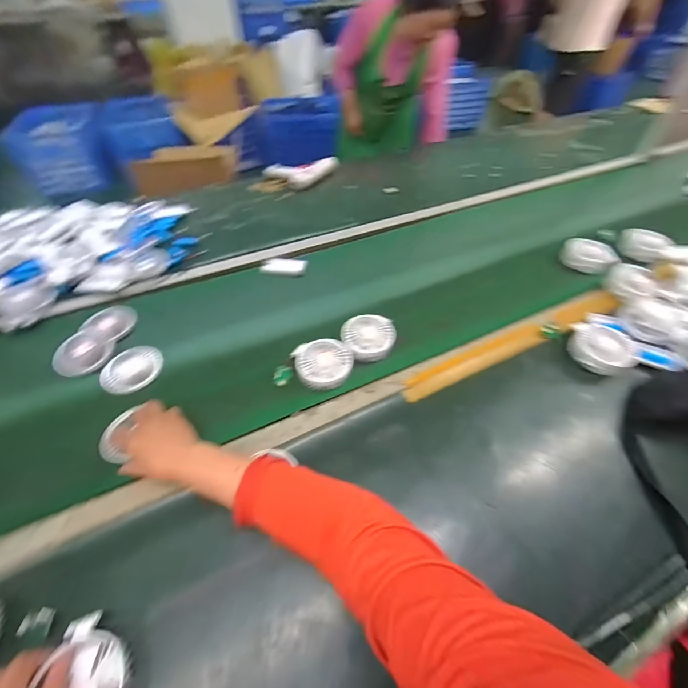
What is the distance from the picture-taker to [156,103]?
83.85 inches

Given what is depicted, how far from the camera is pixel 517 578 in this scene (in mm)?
411

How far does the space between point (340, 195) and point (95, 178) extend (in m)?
2.04

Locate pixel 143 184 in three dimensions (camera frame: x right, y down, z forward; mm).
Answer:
(-665, -527, 1111)

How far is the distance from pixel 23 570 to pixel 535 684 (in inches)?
21.14

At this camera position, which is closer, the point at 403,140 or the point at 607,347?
the point at 607,347

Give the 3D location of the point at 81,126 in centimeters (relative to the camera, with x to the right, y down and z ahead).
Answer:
(-154.1, -127.9, 197.1)

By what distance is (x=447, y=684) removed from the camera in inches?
7.55

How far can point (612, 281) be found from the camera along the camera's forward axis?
0.69 metres

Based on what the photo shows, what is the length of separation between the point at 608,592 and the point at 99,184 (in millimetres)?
2857

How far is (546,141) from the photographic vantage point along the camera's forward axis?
122.8 cm

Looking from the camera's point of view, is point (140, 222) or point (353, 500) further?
point (140, 222)

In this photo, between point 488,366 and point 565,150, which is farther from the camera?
point 565,150

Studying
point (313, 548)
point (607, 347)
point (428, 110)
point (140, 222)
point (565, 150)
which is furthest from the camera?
point (428, 110)

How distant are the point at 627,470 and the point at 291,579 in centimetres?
49.1

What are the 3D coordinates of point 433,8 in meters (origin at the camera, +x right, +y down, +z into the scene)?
(0.325, -1.219, 1.219)

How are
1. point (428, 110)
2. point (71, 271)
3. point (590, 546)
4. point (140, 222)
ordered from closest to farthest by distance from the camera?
point (590, 546), point (71, 271), point (140, 222), point (428, 110)

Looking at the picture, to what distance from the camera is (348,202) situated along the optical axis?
0.96m

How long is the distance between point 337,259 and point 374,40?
122.2cm

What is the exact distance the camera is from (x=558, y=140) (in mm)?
1244

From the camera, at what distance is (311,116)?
7.373 ft

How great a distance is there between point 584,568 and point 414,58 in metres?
1.67

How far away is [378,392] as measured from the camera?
55.9 centimetres
